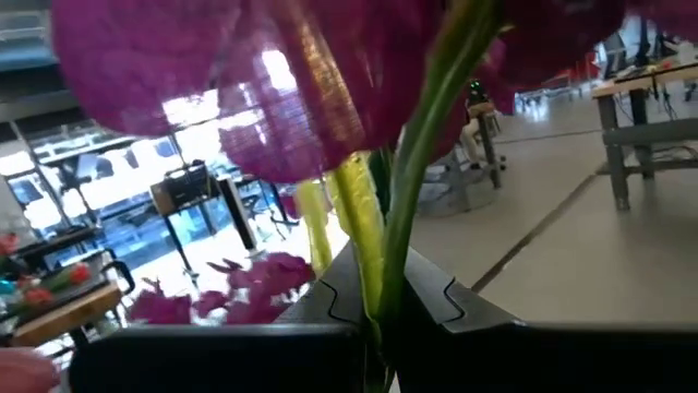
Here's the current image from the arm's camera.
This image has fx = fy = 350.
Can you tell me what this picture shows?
A dark gripper holds a green flower stem with purple-pink petals in a bright, tilted view of a workspace with tables and large windows.
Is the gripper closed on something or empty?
It is closed around a green stem.
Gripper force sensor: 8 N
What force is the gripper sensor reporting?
8 N
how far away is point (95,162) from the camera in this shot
11.9 ft
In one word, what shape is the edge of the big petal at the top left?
Rounded
